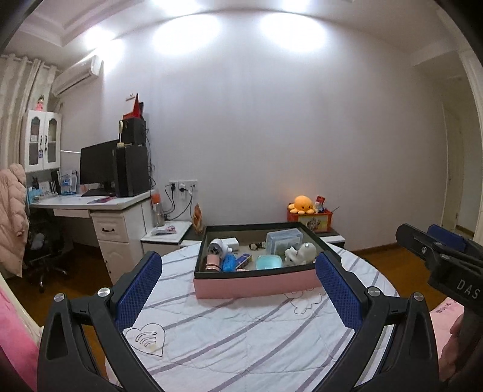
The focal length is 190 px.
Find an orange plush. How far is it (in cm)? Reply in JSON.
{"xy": [302, 206], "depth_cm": 130.2}
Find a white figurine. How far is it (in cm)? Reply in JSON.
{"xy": [305, 255], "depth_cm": 36.0}
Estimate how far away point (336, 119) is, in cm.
136.1
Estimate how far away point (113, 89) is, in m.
1.317
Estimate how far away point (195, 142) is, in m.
1.421
